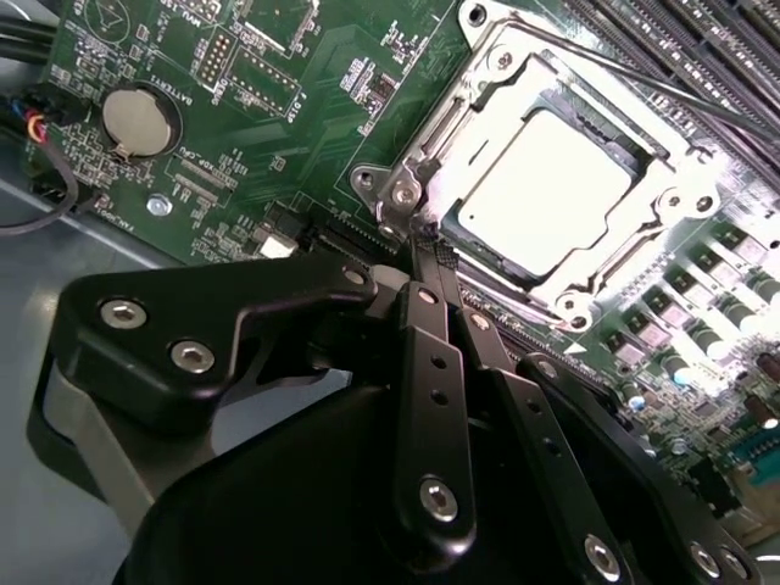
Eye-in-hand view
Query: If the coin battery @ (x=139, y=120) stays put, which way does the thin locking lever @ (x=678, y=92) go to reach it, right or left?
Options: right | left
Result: left
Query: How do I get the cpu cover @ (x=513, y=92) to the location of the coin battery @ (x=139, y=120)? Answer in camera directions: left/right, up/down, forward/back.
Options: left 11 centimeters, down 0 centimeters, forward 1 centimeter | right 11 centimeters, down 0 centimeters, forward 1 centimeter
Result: left 11 centimeters, down 0 centimeters, forward 1 centimeter
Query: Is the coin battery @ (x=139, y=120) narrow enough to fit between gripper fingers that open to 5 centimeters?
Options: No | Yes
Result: Yes
